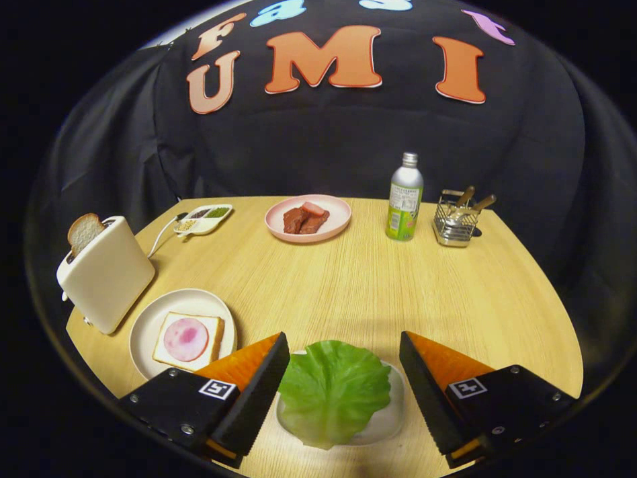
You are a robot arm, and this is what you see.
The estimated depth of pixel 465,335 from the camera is twenty-two centimetres.
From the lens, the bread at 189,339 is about twenty-two centimetres away.
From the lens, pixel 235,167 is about eighty-one centimetres away.
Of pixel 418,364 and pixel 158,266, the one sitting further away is pixel 158,266.
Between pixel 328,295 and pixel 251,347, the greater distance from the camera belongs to pixel 328,295.
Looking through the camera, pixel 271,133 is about sixty-five centimetres away.
